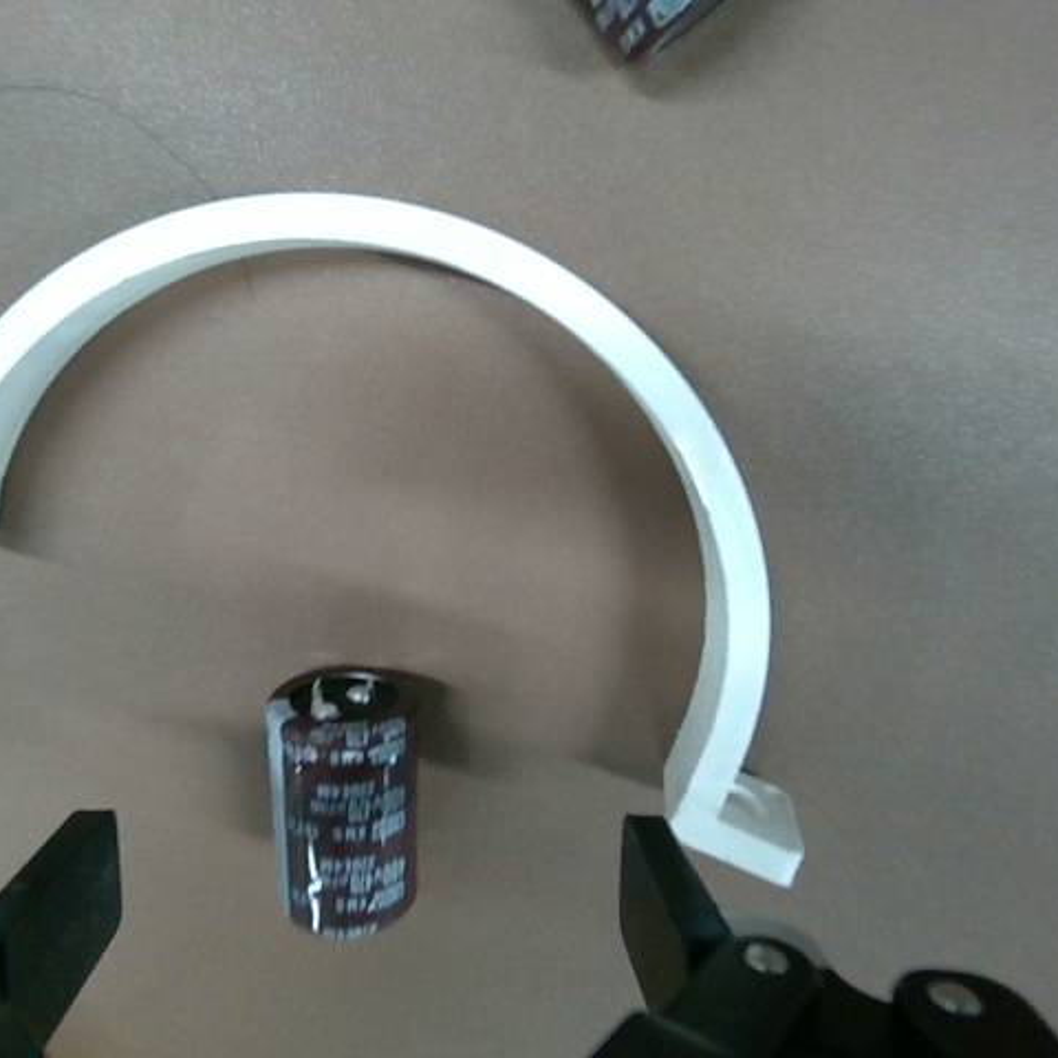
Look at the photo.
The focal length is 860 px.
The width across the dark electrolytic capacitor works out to 2.8 cm.
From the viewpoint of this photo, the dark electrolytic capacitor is 16.0 cm away.
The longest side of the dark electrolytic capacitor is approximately 5.3 cm.
